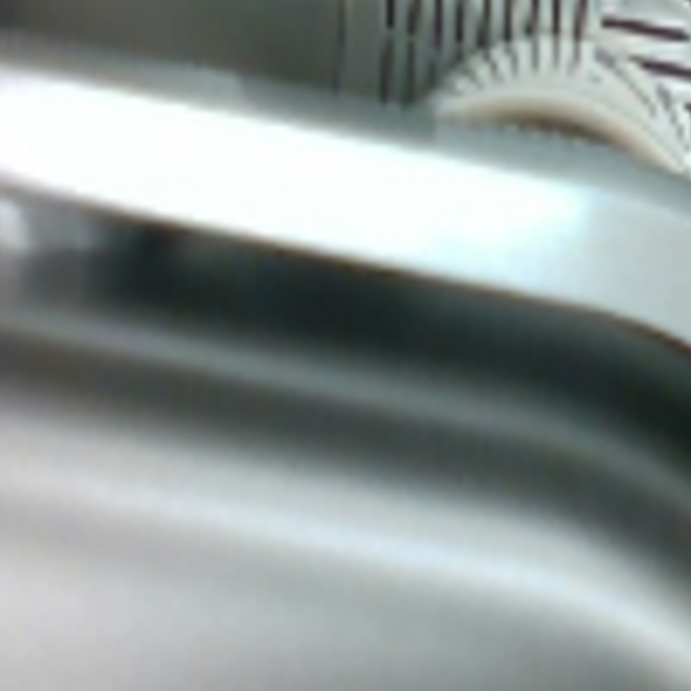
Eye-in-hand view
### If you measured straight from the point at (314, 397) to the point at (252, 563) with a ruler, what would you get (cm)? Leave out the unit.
1.1

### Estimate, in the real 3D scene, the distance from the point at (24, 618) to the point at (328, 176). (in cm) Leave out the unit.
3.3

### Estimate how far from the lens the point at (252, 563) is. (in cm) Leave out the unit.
12.8

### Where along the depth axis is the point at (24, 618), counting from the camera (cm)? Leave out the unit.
13.1

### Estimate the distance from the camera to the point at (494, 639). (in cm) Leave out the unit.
12.6

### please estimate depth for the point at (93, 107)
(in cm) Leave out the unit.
14.3

